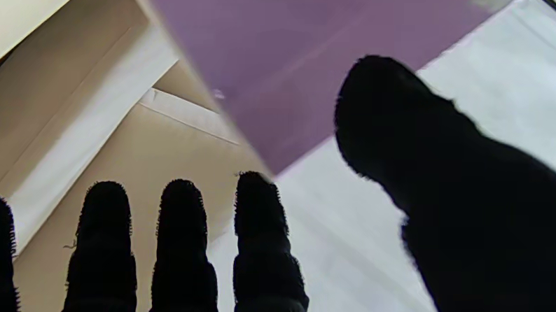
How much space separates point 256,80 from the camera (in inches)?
5.44

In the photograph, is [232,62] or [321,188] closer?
[232,62]

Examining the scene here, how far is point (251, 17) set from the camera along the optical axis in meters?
0.141

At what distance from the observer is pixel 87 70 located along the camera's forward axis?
1.645ft

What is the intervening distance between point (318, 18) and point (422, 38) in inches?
1.59

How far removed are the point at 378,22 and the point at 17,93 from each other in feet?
1.666

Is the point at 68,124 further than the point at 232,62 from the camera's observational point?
Yes

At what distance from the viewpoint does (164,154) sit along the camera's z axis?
0.553 m

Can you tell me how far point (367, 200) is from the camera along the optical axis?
62.7 centimetres

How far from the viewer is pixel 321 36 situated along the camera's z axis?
0.484ft

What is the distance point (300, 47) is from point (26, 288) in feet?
1.622

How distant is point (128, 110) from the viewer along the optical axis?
1.746 feet

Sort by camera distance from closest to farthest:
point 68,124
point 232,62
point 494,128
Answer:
point 232,62, point 68,124, point 494,128

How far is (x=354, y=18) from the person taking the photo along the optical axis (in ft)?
0.501

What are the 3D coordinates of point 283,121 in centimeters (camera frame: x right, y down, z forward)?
(0.1, -1.2, 13.8)

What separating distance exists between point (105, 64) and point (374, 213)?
1.495 feet

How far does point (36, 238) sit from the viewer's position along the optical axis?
0.472 m

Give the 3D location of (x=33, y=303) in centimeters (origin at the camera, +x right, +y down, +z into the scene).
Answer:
(-30.5, 18.7, 44.6)

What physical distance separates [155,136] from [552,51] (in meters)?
0.981

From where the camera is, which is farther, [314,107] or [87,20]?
[87,20]

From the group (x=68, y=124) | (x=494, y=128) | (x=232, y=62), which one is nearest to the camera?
(x=232, y=62)

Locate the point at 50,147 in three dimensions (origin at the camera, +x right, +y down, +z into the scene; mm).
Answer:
(-303, -9, 464)

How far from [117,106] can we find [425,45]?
0.461m
